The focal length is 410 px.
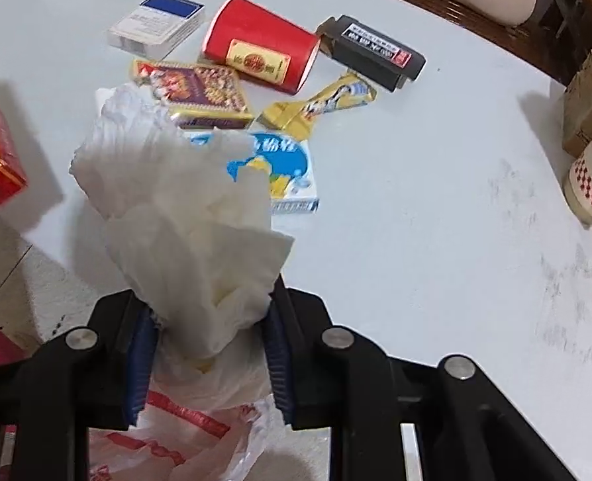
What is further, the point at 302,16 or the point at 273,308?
the point at 302,16

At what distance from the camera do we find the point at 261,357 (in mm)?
108

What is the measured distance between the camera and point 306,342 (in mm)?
85

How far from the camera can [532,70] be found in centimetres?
45.4

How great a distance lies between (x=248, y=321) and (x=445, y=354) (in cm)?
21.2

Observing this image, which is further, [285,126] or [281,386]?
[285,126]

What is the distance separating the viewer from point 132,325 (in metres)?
0.082

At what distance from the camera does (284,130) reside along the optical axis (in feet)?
0.955

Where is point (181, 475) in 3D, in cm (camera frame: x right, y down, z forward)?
(-15.0, 36.9, 53.4)

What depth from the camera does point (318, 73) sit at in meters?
0.359

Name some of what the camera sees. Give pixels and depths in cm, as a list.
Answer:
- crumpled tissue [184,202]: 9.6 cm
- plastic bag [184,452]: 60.8 cm

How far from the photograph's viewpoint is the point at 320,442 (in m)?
0.701

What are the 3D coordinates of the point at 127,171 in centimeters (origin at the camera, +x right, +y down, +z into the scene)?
(-4.3, -1.7, 9.8)

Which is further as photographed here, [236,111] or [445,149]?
[445,149]

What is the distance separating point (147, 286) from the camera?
9.2cm

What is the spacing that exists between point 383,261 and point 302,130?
110 millimetres

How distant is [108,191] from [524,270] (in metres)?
0.322

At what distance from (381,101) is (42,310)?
712 millimetres
